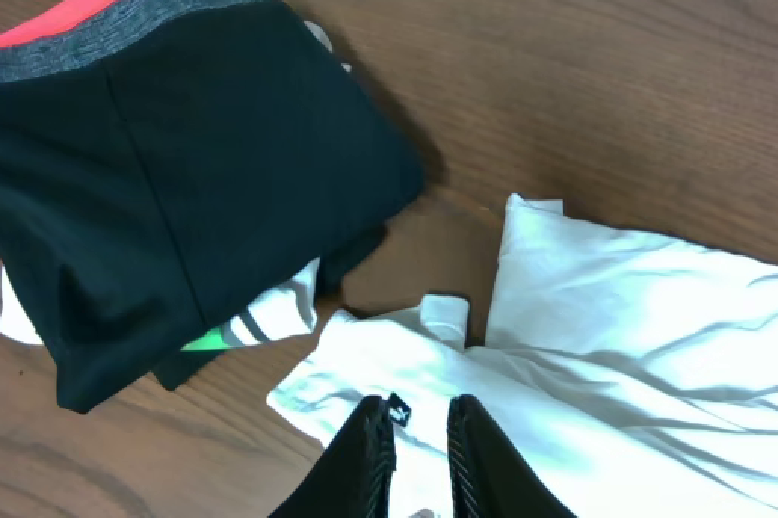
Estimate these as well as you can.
Shift the hand to face the fabric near (194,162): how much over and up or down?
10.8 centimeters left and 0.5 centimeters up.
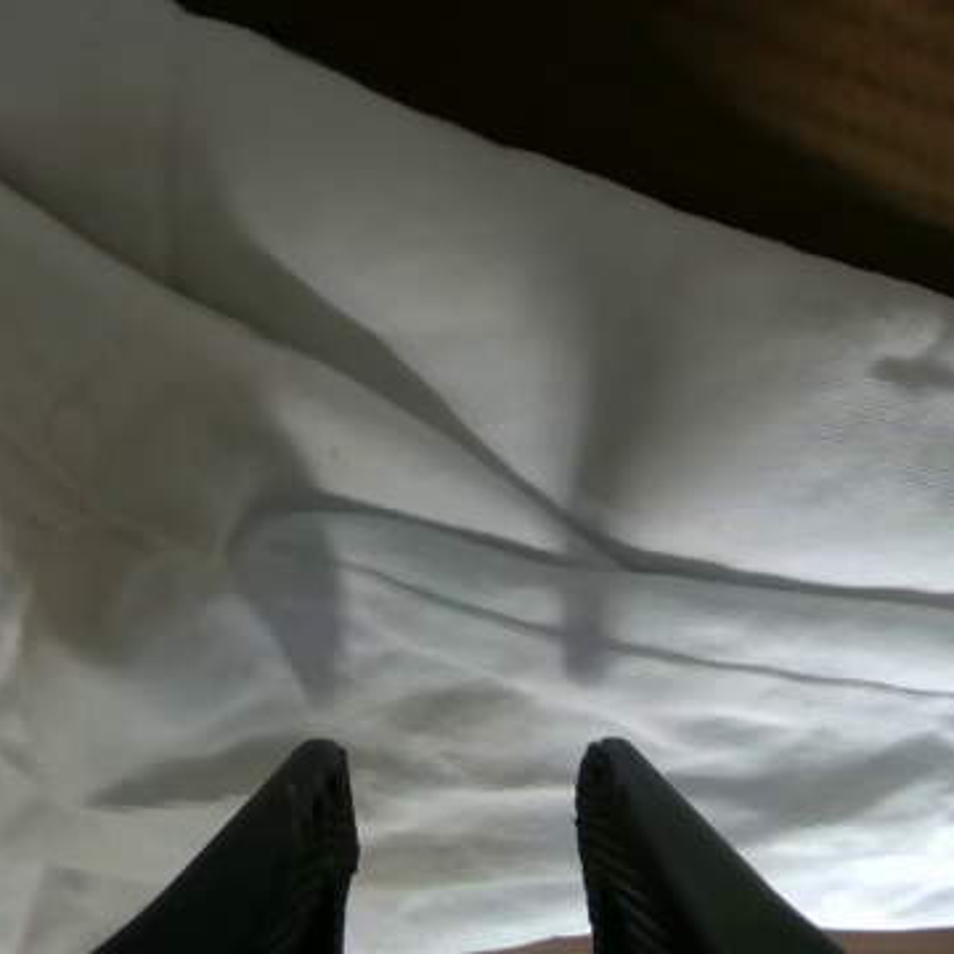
Shift the hand to face the fabric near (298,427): how much over and up or down?
1.6 centimeters left and 3.9 centimeters up.
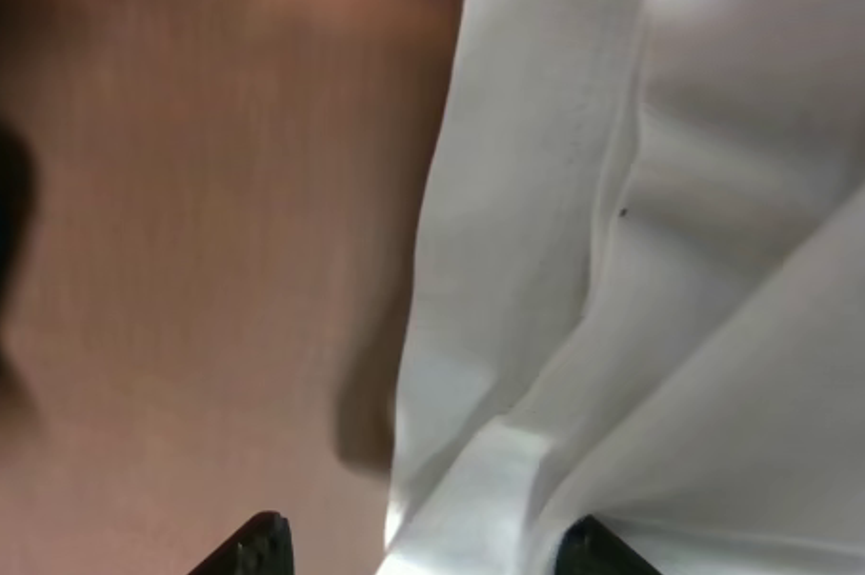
Shift the hand to face the fabric near (715,364): how much over and up or down?
4.0 centimeters right and 3.2 centimeters up.
